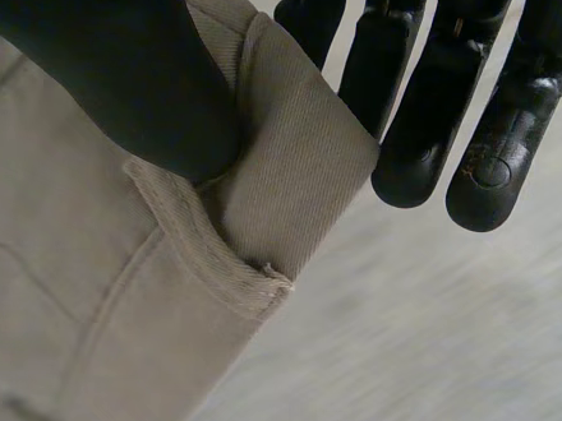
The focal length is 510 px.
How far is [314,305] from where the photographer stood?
57.0 centimetres

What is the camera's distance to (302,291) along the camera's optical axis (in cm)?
57.5

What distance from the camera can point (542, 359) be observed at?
1.747 feet

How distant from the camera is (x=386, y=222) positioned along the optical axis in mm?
586

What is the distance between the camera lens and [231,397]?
1.802 feet

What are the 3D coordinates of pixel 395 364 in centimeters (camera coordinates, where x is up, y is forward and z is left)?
(-17.0, 54.5, -12.7)

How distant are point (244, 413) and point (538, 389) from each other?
1.056 ft

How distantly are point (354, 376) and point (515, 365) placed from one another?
0.588 feet

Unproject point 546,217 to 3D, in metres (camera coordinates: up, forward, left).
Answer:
(-0.008, 0.571, -0.315)

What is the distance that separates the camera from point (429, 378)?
21.19 inches

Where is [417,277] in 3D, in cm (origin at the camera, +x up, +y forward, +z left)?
(-7.7, 56.7, -15.7)

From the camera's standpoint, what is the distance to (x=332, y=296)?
0.571 metres

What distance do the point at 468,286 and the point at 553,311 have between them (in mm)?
101

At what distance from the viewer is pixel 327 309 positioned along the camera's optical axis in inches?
22.36

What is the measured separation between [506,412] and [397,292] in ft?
0.568

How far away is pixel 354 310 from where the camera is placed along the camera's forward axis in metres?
0.565
